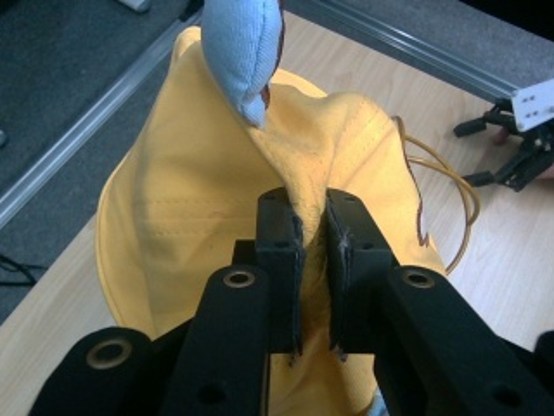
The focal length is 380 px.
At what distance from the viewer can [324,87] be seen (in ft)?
1.945

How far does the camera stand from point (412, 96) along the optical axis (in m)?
0.585

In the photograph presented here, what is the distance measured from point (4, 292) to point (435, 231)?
118.3cm

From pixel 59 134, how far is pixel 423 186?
121.8cm

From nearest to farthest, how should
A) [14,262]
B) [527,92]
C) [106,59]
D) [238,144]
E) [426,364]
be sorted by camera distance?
[426,364] → [238,144] → [527,92] → [14,262] → [106,59]

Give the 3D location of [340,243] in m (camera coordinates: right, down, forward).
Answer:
(0.014, 0.008, 0.084)

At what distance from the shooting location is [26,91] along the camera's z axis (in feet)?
4.360

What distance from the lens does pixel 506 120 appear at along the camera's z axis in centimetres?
50.0

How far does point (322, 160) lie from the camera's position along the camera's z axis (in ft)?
0.359

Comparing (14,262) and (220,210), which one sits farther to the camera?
(14,262)

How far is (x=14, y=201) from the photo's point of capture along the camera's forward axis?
3.848 ft

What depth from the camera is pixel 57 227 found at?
114.2 cm

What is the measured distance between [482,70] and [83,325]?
146.8 cm

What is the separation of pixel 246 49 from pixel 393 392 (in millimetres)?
82

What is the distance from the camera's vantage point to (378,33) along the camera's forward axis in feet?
4.735

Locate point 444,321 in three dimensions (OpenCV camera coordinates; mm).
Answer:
(28, 19, 63)

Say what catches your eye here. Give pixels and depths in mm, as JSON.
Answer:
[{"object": "hat", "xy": [191, 200], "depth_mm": 137}]

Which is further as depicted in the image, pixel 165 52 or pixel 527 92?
pixel 165 52
